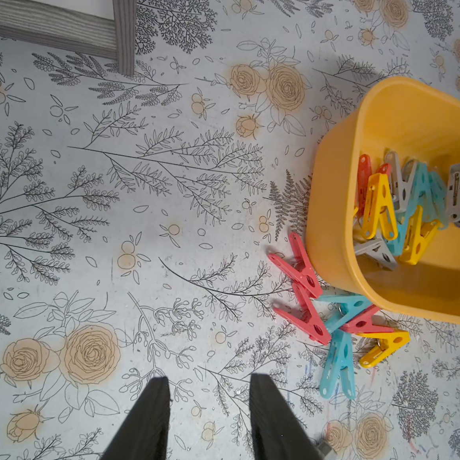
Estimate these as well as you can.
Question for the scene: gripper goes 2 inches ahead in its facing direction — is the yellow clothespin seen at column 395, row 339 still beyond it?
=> Yes
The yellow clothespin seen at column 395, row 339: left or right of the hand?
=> Right
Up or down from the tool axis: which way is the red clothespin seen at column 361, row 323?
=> Down
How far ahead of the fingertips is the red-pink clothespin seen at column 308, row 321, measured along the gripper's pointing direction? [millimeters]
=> 107 millimeters
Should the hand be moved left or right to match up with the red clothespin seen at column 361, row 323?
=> Right
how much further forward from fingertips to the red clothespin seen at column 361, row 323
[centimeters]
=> 12 centimeters
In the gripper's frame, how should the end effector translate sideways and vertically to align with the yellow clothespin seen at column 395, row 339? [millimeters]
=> Right by 180 millimeters; down by 108 millimeters
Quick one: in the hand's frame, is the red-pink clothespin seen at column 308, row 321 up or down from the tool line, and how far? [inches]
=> Down by 3 inches
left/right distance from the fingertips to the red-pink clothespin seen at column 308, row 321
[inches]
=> Right by 3 inches
